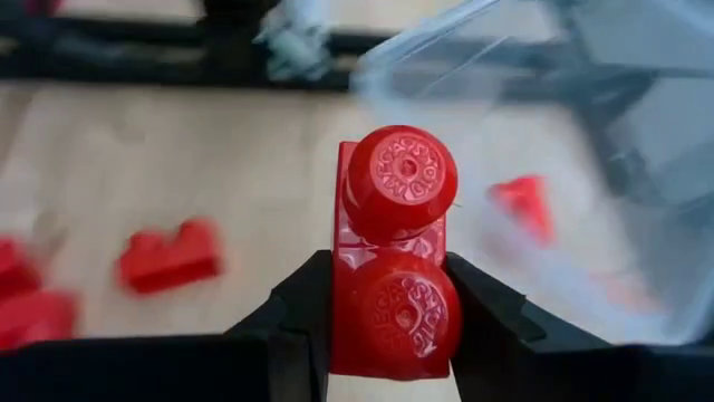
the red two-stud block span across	28 millimeters.
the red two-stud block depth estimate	90 millimeters.
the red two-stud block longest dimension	54 millimeters.
